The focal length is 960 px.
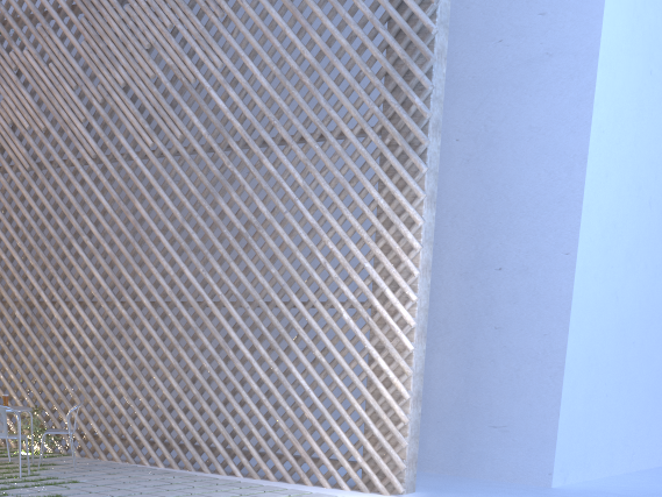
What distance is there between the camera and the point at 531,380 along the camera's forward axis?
5389 millimetres

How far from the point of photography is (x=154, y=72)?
18.5 feet

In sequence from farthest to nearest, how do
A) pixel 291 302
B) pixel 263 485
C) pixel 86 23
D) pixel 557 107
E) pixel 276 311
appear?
1. pixel 276 311
2. pixel 86 23
3. pixel 557 107
4. pixel 291 302
5. pixel 263 485

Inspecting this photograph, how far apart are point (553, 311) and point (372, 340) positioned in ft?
3.62

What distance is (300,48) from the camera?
16.9ft

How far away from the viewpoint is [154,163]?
559 centimetres

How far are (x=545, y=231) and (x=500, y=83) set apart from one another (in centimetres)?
81

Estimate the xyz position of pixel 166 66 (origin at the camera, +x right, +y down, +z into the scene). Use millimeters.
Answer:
(-870, -885, 5667)

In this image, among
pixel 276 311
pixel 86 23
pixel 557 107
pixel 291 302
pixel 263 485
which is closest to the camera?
pixel 263 485

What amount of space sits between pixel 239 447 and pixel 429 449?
1223 mm

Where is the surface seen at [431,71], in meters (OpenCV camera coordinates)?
(0.44, -0.73, 4.90)

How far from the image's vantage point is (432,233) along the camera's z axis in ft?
16.1

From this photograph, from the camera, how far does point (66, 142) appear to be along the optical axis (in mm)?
6014

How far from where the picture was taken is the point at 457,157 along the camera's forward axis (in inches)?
230

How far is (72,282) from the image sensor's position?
5.84 meters

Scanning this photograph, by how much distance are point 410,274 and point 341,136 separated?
0.77 meters

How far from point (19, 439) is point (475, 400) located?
2533 mm

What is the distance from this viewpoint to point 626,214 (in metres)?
5.84

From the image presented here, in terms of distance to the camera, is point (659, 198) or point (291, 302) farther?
point (659, 198)

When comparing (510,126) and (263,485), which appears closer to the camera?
(263,485)

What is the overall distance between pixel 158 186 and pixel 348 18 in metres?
1.30

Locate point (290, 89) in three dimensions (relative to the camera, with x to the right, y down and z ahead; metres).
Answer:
(-0.20, -0.70, 5.17)

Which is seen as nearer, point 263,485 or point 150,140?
point 263,485
